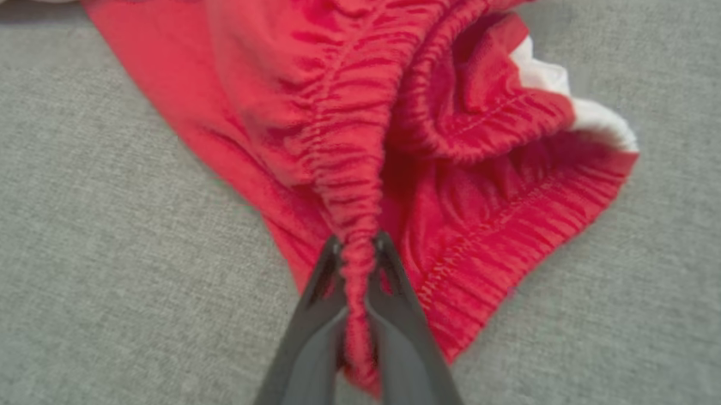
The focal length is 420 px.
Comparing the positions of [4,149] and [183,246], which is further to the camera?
[4,149]

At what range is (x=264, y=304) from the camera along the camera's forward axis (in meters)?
0.113

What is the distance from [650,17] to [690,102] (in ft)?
0.131

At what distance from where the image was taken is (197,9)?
164mm

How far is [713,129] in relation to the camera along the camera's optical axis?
0.124m

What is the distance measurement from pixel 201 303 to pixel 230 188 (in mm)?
36

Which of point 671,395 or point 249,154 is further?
point 249,154

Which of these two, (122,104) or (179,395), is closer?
(179,395)

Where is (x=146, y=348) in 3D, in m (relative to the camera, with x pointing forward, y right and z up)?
(0.112, -0.058, -0.040)

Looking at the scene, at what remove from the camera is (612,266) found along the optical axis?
10.7cm

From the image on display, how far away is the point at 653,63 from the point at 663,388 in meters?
0.100

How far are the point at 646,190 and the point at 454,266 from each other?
0.189ft

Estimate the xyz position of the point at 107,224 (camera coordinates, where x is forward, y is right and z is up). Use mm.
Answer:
(130, -80, -7)

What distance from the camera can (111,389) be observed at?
109mm

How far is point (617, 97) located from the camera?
0.132 metres

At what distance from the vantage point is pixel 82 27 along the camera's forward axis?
0.181m

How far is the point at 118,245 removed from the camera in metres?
0.126
